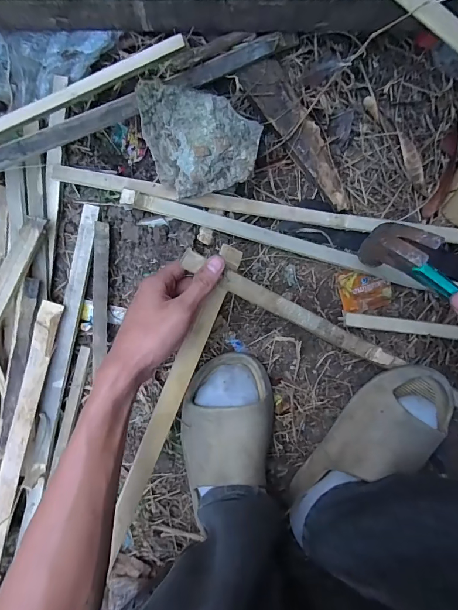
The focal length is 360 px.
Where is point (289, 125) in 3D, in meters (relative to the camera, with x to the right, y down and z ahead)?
(0.065, -0.194, 0.392)

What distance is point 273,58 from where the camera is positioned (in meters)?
0.378

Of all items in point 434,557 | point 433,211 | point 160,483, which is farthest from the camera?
point 160,483

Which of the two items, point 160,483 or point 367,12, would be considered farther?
point 160,483

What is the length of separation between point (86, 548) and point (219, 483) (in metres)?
0.167

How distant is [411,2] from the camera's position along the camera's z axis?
302 mm

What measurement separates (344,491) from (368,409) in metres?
0.096

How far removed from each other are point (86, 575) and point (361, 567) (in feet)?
0.851

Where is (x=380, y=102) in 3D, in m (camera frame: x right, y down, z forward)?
(0.180, -0.241, 0.431)

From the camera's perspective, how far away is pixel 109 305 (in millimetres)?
443

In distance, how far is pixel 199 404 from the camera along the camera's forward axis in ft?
1.438

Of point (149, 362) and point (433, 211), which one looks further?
point (433, 211)

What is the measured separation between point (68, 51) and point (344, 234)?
1.168 feet

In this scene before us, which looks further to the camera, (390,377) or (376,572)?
(390,377)

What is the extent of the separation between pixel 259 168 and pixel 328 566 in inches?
17.83

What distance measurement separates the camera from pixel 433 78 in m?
0.428

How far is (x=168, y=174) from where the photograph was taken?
37.6 cm

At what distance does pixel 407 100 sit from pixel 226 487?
1.623ft

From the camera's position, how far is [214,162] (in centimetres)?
35.2

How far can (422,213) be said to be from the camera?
0.461 meters

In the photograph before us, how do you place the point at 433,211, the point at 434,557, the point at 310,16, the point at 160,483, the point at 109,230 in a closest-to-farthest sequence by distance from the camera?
the point at 434,557 → the point at 310,16 → the point at 109,230 → the point at 433,211 → the point at 160,483

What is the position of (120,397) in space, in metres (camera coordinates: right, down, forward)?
(-0.091, 0.078, 0.307)

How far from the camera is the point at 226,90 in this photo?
0.394 meters
